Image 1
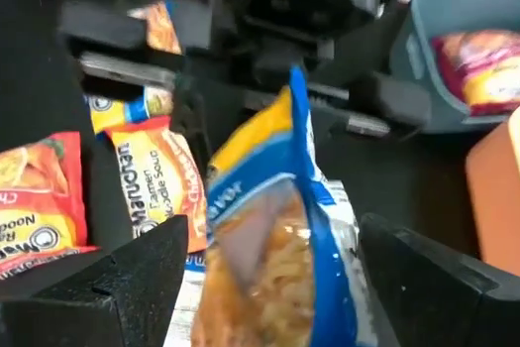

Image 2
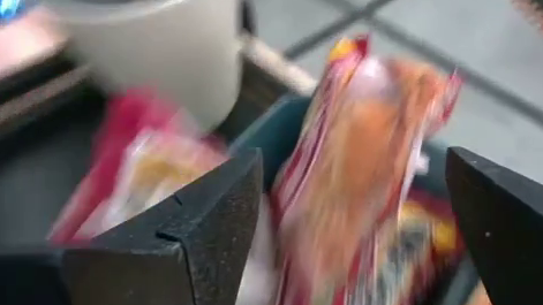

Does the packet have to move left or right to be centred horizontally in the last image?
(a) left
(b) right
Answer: (a)
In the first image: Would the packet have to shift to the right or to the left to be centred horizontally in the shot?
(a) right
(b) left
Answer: (a)
